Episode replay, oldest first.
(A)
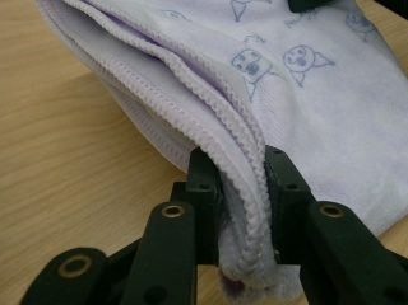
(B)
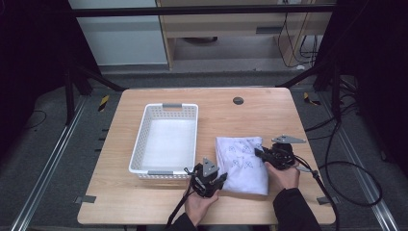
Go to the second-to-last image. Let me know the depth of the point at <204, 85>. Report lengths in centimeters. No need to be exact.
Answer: Along the camera's viewing axis, the point at <204, 85> is 10 centimetres out.
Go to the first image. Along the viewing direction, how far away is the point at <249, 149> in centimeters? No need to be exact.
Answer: Seen from the camera, the point at <249, 149> lies at a depth of 9 centimetres.
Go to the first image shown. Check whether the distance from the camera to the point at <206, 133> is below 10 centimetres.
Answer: yep
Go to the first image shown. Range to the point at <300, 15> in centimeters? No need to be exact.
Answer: The distance from the camera to the point at <300, 15> is 18 centimetres.
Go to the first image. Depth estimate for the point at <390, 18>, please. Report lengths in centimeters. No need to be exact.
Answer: The depth at the point at <390, 18> is 31 centimetres.
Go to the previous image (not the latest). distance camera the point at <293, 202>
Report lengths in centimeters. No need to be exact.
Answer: Along the camera's viewing axis, the point at <293, 202> is 8 centimetres out.
